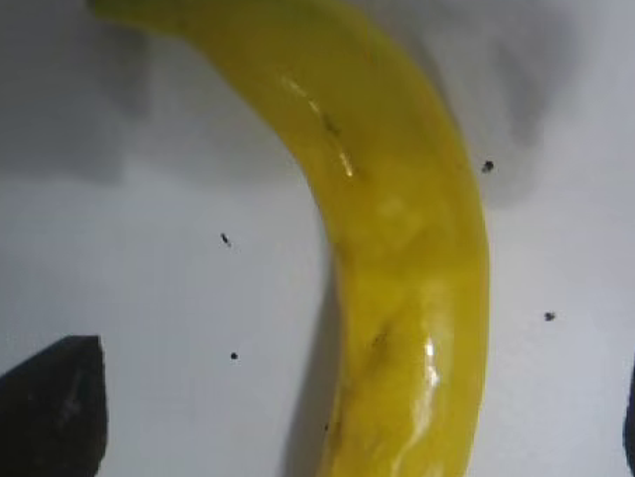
Operator: From the camera's point of view, which is nearer: the spot at (x=345, y=198) or the spot at (x=614, y=208)?
Robot: The spot at (x=345, y=198).
Operator: depth from camera for the spot at (x=4, y=110)
Measure in inches.
Robot: About 7.3 in.
Operator: Determine whether the spot at (x=72, y=250) is positioned at a distance of less than 4.3 in from the camera. Reply YES or NO.
Robot: NO.
